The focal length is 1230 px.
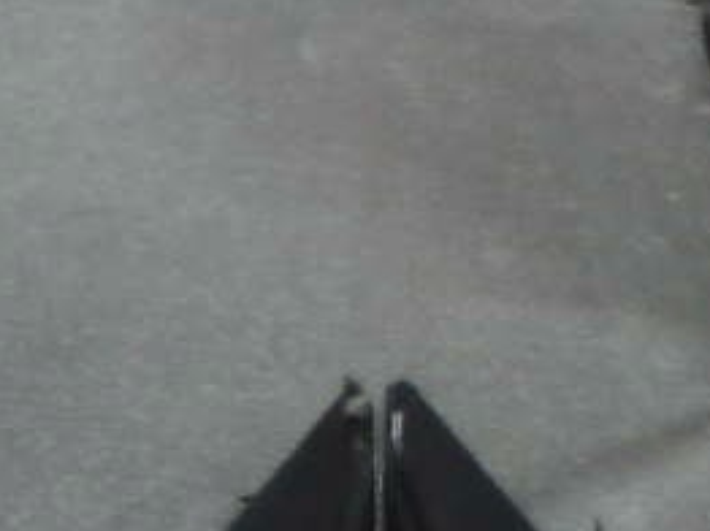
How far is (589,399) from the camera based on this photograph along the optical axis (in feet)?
0.970

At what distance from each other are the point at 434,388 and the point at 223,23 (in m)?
0.183

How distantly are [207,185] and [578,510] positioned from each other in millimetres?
141

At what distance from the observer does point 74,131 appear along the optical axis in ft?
1.197

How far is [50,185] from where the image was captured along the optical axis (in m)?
0.344

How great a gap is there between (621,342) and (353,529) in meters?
0.227

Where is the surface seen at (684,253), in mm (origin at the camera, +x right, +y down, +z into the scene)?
(91, -3, 342)

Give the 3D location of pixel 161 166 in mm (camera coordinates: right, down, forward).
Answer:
(-56, -29, 355)

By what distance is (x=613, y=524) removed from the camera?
10.52 inches

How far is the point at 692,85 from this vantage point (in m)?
0.414

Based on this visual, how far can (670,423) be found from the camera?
0.955 feet

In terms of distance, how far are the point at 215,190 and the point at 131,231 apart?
0.095ft

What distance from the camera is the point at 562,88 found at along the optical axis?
407mm

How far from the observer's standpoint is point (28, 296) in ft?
1.009

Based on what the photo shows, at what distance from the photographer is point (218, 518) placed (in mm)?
261

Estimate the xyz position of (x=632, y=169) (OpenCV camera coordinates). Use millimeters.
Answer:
(85, -29, 373)

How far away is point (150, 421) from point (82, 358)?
26 mm
